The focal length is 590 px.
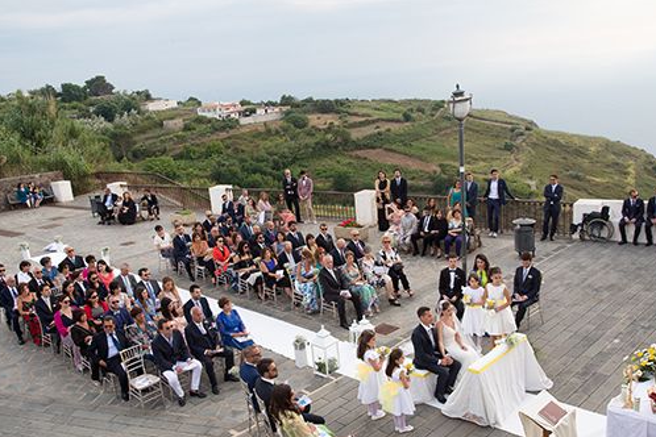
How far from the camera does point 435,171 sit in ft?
165

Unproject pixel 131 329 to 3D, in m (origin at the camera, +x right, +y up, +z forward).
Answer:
(-3.31, -1.87, 9.67)

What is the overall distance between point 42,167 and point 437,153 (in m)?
36.7

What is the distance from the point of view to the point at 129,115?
72331 millimetres

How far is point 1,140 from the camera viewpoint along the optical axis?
2934cm

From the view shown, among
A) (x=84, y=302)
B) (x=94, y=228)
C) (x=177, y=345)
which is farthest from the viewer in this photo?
(x=94, y=228)

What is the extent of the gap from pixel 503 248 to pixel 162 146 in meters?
48.5

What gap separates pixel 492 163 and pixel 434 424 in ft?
159

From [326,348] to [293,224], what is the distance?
705cm

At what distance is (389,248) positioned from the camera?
11890 mm

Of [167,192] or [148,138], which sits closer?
[167,192]

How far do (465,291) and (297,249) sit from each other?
4.50m

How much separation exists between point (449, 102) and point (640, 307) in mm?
4953

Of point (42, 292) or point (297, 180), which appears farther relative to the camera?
point (297, 180)

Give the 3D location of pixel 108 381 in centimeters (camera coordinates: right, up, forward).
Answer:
(-354, -262, 921)

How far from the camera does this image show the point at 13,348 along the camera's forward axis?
1100 cm

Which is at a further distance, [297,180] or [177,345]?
[297,180]

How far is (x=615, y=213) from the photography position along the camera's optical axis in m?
14.4

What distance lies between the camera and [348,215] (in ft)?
62.2

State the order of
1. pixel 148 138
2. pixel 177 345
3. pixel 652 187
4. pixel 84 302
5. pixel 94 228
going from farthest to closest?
pixel 148 138 > pixel 652 187 > pixel 94 228 > pixel 84 302 > pixel 177 345

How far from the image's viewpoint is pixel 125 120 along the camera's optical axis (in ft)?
223

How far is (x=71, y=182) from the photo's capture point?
2810 cm

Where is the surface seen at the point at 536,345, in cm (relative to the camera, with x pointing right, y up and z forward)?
(332, -203, 928)
